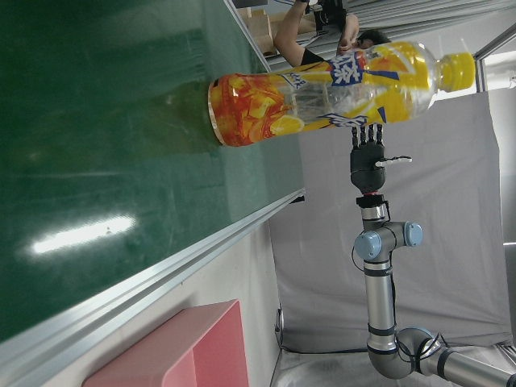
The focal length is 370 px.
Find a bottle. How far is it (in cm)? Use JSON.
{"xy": [384, 84], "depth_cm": 30.3}
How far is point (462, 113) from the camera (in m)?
1.444
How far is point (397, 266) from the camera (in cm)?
152.9
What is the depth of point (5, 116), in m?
0.117
